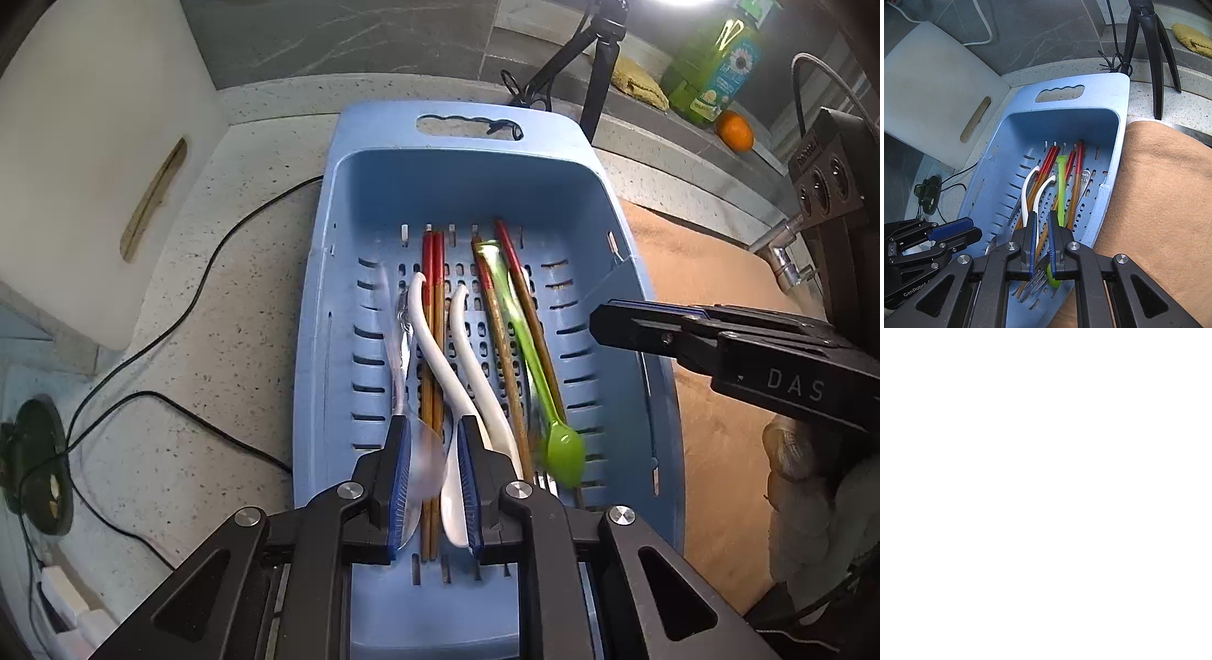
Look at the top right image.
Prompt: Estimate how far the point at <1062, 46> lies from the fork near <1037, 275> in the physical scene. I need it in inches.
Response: The straight-line distance between the fork near <1037, 275> and the point at <1062, 46> is 15.4 in.

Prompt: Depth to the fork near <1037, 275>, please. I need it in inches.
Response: The distance from the camera to the fork near <1037, 275> is 6.4 in.

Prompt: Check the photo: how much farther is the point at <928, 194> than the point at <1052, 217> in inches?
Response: The range offset of the point at <928, 194> beyond the point at <1052, 217> is 10.8 in.

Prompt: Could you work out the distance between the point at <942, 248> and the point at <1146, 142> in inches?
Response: The distance from the point at <942, 248> to the point at <1146, 142> is 9.2 in.

